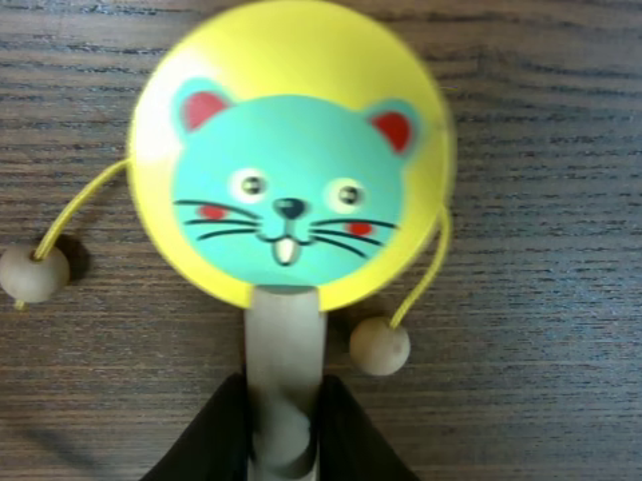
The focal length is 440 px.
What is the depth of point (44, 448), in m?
0.12
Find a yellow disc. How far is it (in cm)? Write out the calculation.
Location: (293, 139)
Edges: (131, 154), (454, 154)
Size in pixels = 454 - 131 = 323 px
Real size ≈ 4.9 cm
Distance = focal length · real size / size in pixels = 440 · 4.9 / 323 = 6.7 cm
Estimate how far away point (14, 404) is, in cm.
10.8
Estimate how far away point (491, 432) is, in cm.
10.7
